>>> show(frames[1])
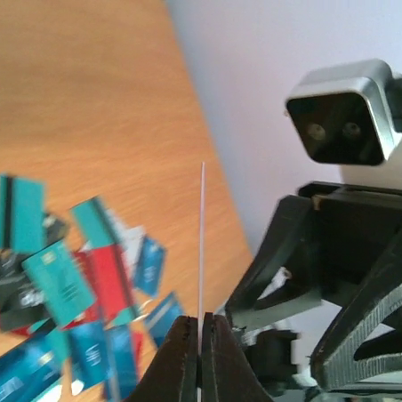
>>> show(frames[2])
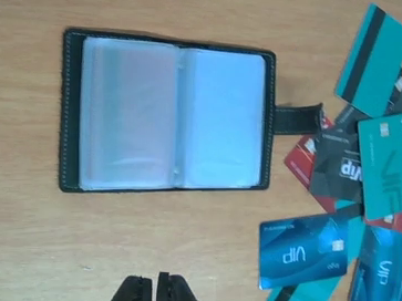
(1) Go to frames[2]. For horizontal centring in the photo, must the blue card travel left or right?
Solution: left
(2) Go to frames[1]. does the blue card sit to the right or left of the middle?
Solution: left
